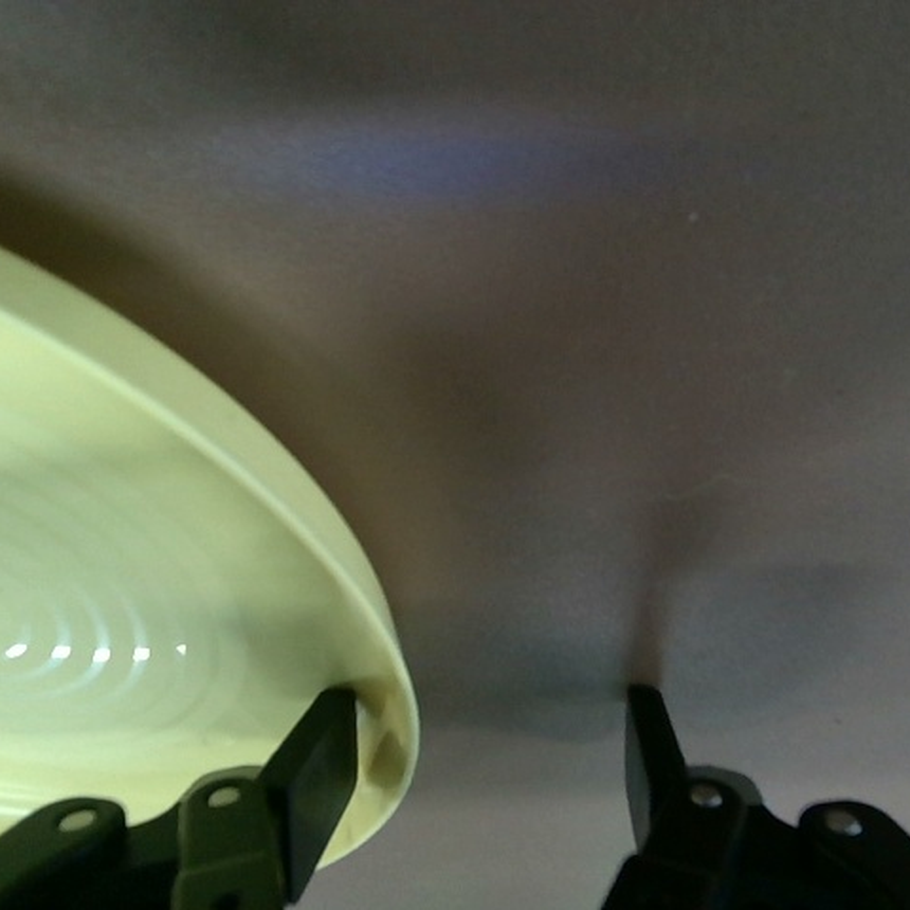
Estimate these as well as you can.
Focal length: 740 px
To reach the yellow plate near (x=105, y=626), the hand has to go left.
